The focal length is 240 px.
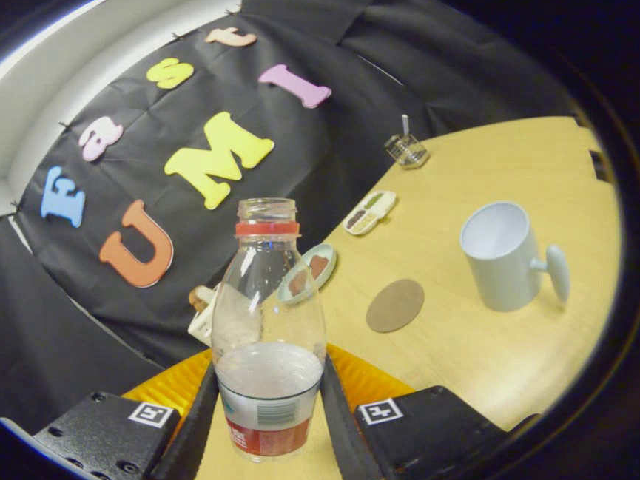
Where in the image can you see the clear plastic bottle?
[268, 327]

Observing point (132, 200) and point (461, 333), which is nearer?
point (461, 333)

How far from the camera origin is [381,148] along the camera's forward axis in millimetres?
902

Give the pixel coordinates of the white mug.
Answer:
[502, 257]

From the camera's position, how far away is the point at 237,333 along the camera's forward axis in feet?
0.300

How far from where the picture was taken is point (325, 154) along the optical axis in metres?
0.851

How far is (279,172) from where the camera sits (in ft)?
2.691

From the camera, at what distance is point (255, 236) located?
0.326ft

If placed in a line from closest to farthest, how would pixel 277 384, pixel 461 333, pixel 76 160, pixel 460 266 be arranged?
pixel 277 384, pixel 461 333, pixel 460 266, pixel 76 160

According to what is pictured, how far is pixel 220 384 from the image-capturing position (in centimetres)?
9.1

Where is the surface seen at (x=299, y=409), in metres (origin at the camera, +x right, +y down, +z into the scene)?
(-0.004, 0.097, 0.093)

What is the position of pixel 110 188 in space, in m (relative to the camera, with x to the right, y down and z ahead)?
(-0.819, -0.264, 0.687)

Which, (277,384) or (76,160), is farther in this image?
(76,160)

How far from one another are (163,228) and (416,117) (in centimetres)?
121.9

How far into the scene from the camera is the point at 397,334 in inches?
11.76

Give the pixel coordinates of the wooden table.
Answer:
[474, 363]

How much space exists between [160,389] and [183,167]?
0.894m

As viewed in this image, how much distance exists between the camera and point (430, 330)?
0.264m

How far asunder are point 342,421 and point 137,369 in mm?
1022

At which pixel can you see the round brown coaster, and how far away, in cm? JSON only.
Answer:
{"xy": [395, 304], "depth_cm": 35.4}

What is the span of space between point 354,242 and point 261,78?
0.844 meters
